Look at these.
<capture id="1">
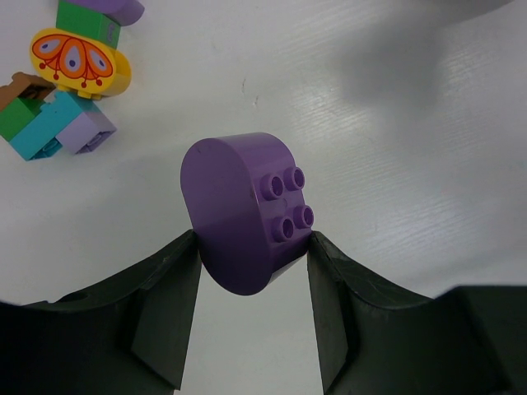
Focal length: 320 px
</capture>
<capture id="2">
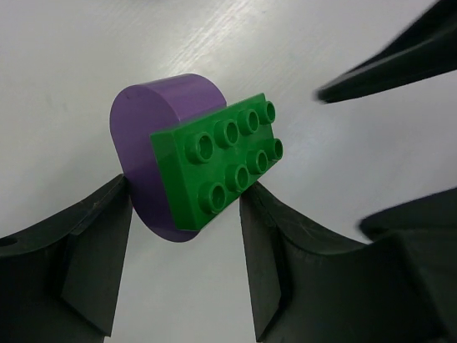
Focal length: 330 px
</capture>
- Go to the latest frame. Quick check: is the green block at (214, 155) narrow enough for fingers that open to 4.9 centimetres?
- Yes
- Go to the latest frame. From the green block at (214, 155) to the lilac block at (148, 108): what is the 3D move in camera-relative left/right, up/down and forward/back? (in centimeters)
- Left: 2.3 centimetres, then up: 1.6 centimetres, then forward: 1.2 centimetres
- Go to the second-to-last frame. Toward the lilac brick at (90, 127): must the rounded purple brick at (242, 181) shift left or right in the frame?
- Left
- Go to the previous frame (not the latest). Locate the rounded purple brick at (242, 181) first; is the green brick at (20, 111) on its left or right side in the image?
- Left
